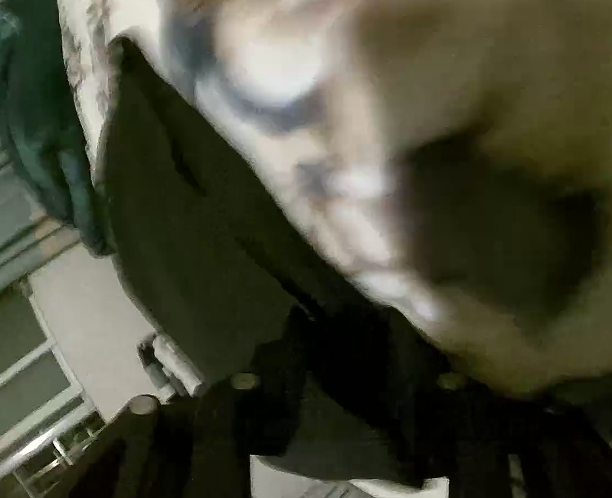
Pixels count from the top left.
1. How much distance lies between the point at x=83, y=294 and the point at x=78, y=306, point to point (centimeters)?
5.9cm
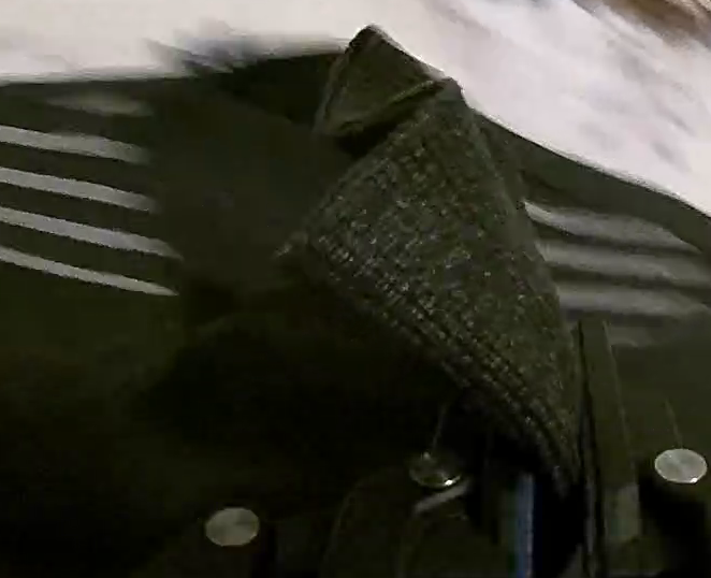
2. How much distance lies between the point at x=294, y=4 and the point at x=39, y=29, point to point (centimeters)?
14.7cm
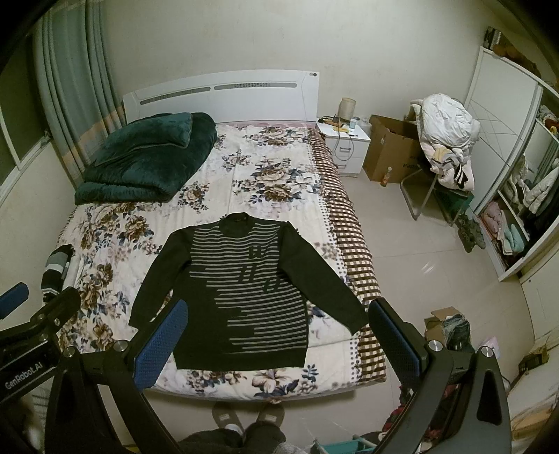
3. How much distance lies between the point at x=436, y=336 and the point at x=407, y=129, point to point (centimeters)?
201.1cm
